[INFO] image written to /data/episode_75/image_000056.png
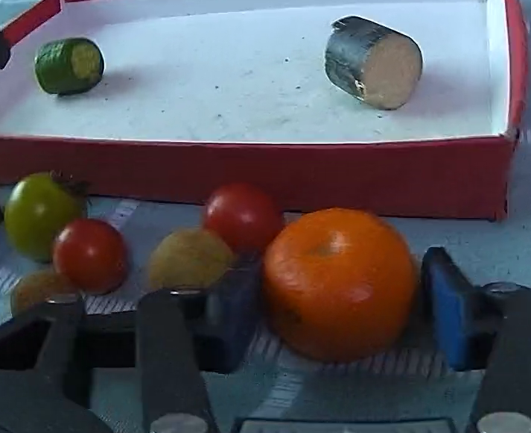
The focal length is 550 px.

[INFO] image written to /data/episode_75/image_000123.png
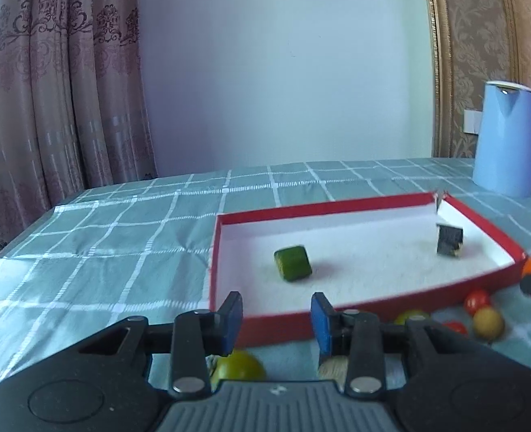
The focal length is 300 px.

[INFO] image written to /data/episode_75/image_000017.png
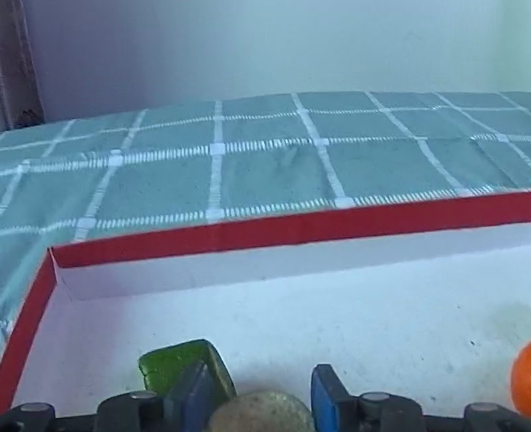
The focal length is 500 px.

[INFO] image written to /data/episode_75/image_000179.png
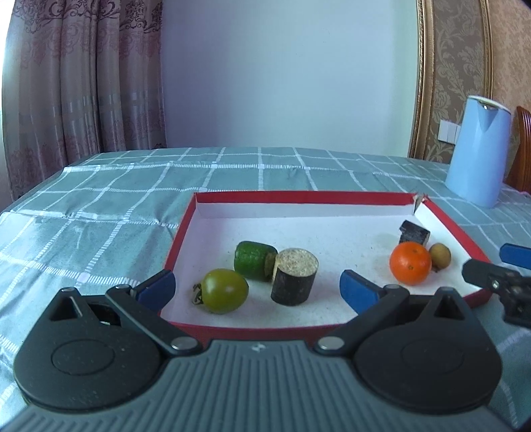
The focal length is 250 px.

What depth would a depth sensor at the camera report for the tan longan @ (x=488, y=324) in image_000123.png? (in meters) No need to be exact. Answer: approx. 0.18m
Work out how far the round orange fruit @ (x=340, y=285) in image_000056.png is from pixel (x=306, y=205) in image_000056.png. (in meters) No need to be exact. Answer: approx. 0.07m
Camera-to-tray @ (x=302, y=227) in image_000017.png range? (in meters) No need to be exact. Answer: approx. 0.26m
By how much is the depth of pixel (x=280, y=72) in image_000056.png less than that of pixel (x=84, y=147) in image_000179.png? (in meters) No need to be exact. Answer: 0.42m
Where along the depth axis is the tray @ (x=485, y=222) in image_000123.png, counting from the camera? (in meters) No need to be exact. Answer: approx. 0.30m
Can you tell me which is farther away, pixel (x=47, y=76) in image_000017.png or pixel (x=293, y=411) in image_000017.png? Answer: pixel (x=47, y=76) in image_000017.png
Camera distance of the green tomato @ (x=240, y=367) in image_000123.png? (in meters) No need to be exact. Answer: approx. 0.17m
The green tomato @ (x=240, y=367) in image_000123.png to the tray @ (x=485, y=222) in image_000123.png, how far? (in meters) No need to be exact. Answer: approx. 0.33m
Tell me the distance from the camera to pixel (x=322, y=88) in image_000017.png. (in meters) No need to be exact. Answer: approx. 1.08m
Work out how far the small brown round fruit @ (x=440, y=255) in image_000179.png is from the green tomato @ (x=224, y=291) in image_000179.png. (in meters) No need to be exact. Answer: approx. 0.22m
